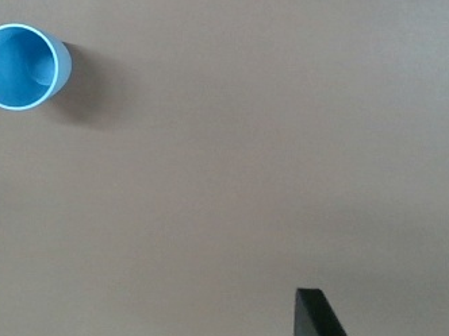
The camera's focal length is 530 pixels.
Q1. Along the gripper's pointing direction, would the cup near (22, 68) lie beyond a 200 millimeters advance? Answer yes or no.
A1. yes

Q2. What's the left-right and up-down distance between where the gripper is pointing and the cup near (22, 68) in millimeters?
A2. 158 millimeters left, 56 millimeters up

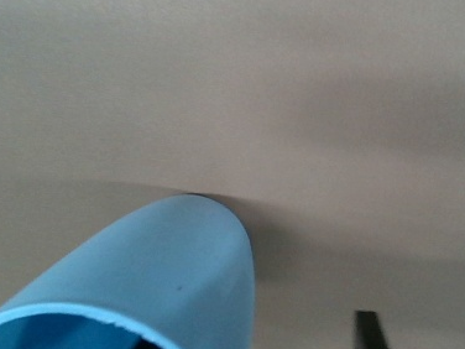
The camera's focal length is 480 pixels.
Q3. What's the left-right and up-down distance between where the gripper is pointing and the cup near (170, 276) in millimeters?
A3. 28 millimeters left, 29 millimeters up

